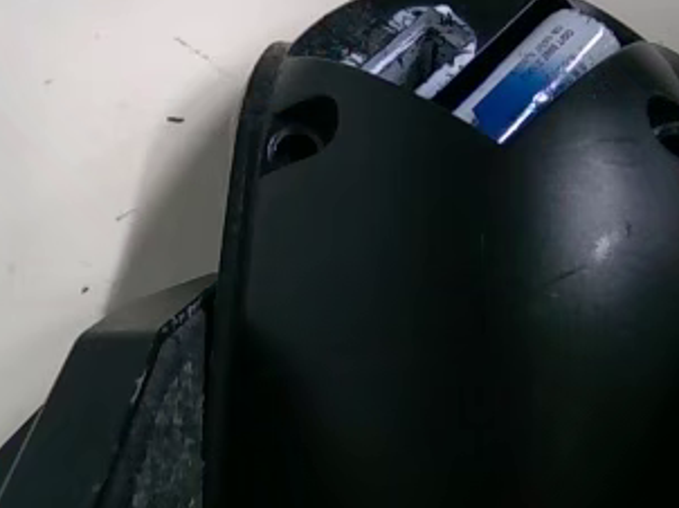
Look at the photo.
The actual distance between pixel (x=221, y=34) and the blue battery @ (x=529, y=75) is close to 5.2 cm.
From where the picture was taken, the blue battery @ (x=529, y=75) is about 9.9 cm away.
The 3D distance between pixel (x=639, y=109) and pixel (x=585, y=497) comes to 4.4 cm.
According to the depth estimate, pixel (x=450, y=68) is 10.1 cm from the camera.
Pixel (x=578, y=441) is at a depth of 7.7 cm.
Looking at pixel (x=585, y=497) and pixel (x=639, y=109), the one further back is pixel (x=639, y=109).
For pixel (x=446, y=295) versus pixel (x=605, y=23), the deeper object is pixel (x=605, y=23).
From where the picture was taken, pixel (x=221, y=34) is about 13.1 cm away.
